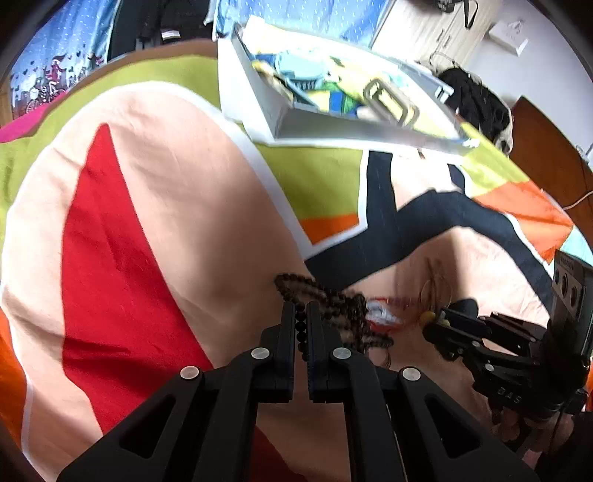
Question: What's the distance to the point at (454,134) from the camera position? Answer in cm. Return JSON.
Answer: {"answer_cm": 28.7}

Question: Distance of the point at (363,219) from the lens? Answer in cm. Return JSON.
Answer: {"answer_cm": 19.0}

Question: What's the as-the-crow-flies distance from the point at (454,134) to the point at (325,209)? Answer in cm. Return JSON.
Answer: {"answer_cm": 31.9}

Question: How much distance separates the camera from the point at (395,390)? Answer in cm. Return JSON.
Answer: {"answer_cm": 5.8}

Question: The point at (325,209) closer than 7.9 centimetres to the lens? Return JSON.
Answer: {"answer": false}

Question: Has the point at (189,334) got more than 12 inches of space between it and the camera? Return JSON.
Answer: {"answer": false}

